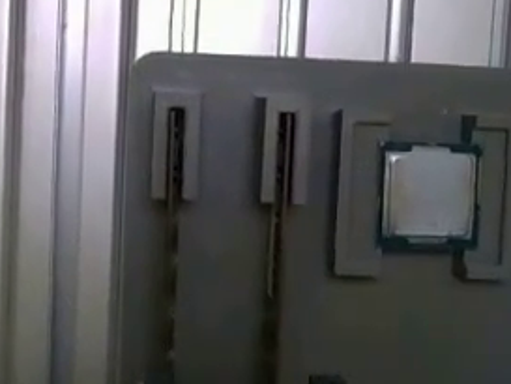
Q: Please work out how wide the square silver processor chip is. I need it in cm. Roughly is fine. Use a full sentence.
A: For the square silver processor chip, the width is 3 cm.
